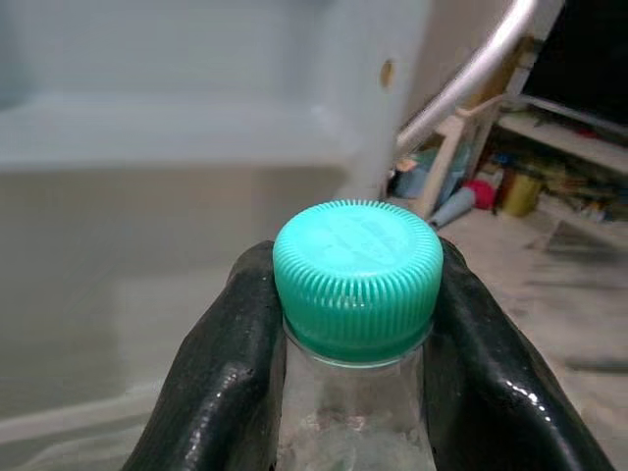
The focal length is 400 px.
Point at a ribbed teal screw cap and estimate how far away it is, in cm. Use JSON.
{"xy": [358, 264], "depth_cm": 6.6}
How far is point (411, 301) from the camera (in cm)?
6.5
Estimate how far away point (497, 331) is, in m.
0.061
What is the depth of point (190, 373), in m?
0.058
